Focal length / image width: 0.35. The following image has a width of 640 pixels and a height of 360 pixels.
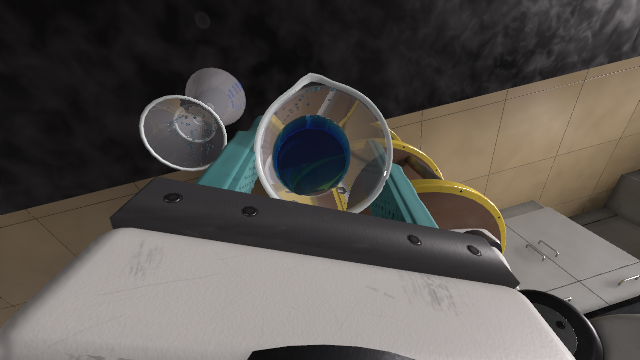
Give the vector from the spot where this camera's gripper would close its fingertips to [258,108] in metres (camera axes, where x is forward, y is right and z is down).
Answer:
(0.205, -0.097, -0.087)

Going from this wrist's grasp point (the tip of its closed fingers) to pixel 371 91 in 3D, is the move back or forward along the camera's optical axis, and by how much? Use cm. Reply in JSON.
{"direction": "forward", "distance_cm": 22.7}

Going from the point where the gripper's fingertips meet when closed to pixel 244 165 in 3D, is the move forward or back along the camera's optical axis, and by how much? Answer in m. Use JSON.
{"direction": "back", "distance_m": 0.074}

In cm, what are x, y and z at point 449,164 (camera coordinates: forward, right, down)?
(157.9, 84.8, -10.1)

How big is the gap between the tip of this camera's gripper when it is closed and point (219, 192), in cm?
11.9

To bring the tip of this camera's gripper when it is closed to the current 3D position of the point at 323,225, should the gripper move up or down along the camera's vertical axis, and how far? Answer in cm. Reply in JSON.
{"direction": "down", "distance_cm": 4.1}

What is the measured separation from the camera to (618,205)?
2053 millimetres

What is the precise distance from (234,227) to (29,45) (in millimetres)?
450

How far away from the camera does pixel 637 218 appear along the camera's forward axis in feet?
6.414

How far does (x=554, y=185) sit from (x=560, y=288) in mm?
944

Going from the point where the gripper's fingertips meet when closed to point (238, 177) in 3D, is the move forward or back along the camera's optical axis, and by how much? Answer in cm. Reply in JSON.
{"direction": "back", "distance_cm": 8.3}

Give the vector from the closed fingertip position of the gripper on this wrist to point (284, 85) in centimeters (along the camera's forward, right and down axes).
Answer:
(19.6, -5.4, -12.0)

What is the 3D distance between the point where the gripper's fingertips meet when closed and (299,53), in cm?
24.2

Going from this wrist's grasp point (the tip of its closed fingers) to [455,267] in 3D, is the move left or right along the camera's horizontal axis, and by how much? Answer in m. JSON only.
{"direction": "right", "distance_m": 0.040}

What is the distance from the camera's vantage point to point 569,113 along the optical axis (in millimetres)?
1563

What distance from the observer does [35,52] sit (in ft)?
0.995

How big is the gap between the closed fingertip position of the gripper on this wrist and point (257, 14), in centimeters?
25.8

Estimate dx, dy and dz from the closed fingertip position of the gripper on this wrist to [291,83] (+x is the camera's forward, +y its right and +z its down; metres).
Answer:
(0.196, -0.043, -0.124)

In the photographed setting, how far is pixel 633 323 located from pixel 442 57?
0.450 meters

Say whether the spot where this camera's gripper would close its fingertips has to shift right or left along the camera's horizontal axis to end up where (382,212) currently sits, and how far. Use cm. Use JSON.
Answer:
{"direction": "right", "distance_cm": 3.5}
